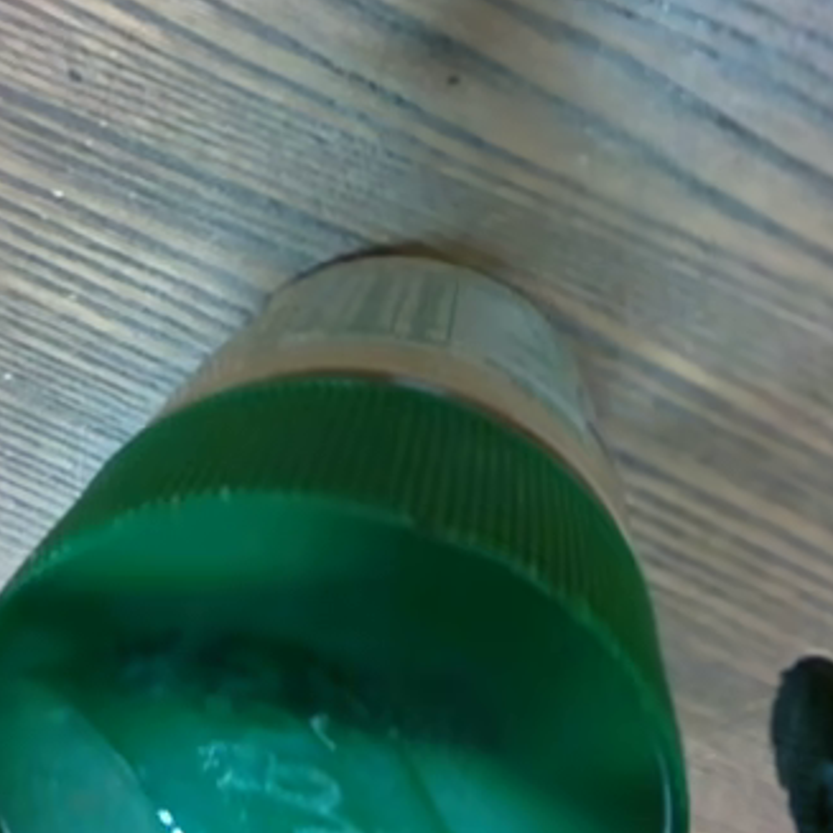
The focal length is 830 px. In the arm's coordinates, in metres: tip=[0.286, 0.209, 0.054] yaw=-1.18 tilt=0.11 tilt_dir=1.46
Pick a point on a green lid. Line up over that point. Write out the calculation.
Green lid: pixel (340, 576)
Where the gripper would land: (416, 463)
Offset right in the picture: about 0.000 m
Offset up in the picture: about 0.031 m (measured in the arm's xy plane; from this camera angle, the point appears below the landing spot)
Picture right, in the arm's axes = (cos(yaw), sin(yaw)) = (cos(-1.18), sin(-1.18)) = (0.381, -0.925)
Picture up, in the arm's axes = (-sin(yaw), cos(yaw)) = (0.925, 0.381)
Move = offset right * picture right + offset up * picture up = 0.000 * (0.381, -0.925) + 0.031 * (0.925, 0.381) = (0.029, 0.012) m
New position = tip + move = (0.286, 0.209) + (0.029, 0.012) = (0.315, 0.221) m
Length of the move = sqrt(0.029^2 + 0.012^2) = 0.031 m
Lined up before the move (within 0.02 m)? 0.031 >= 0.02, so no
